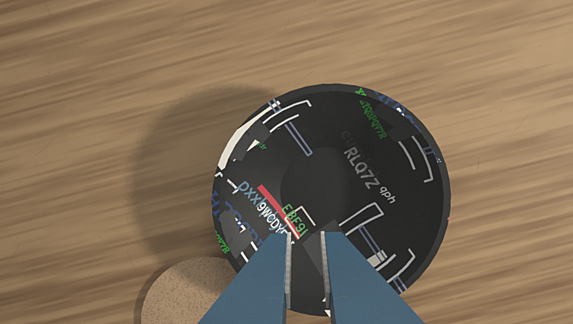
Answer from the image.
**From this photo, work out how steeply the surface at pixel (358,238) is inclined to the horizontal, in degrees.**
Roughly 40 degrees.

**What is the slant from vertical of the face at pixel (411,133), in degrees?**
Roughly 36 degrees.

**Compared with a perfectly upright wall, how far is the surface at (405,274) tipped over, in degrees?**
Roughly 31 degrees.

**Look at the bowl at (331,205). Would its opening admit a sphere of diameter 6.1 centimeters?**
Yes.

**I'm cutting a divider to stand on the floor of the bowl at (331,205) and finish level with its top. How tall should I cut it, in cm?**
Roughly 3.5 centimeters.

